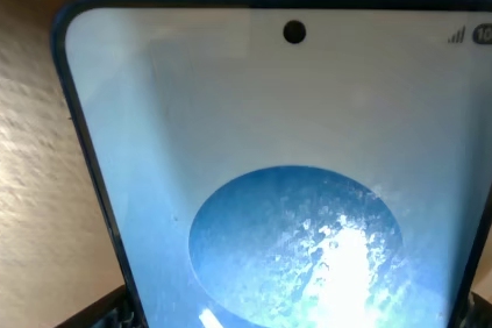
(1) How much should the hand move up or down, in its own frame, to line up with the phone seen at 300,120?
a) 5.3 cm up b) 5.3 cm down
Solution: a) 5.3 cm up
